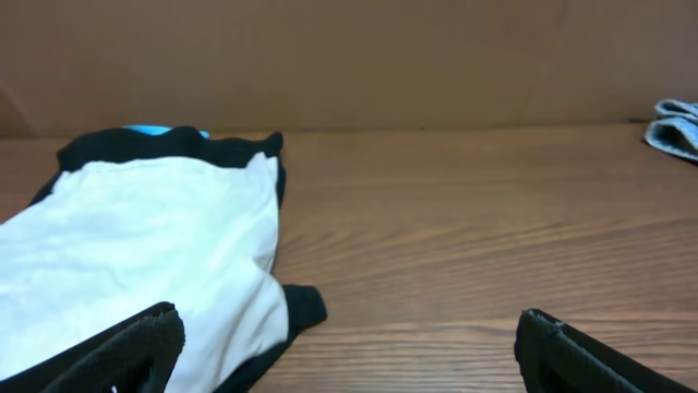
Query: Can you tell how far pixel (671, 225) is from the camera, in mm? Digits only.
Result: 404
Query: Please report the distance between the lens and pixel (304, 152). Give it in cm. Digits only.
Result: 53.4
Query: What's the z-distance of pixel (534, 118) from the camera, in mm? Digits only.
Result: 606
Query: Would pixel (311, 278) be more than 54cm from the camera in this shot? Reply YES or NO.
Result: NO
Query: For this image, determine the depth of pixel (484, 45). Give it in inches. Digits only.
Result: 20.3
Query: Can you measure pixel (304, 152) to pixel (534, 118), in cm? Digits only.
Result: 39.9
